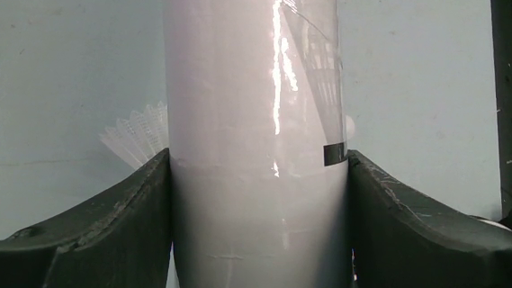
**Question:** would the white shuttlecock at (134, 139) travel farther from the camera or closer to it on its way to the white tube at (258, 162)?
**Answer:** closer

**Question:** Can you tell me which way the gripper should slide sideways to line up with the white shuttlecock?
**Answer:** left

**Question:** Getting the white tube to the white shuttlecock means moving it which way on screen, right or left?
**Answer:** left

